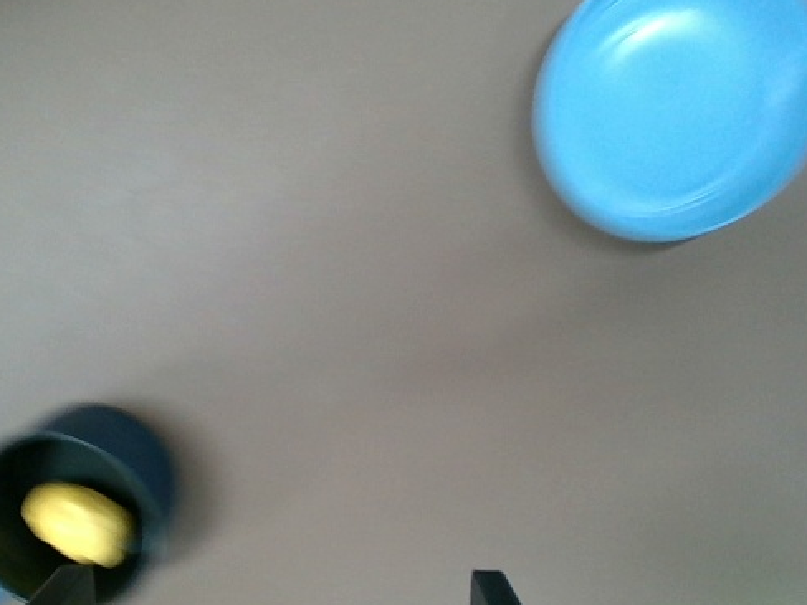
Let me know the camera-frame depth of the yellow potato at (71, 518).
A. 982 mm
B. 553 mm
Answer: B
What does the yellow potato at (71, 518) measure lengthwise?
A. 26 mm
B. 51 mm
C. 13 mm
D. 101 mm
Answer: D
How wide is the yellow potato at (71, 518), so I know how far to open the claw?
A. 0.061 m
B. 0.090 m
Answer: A
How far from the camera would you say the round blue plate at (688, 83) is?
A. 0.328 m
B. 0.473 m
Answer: B
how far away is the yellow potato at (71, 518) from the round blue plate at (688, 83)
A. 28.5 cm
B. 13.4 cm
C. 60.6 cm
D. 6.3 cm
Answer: C
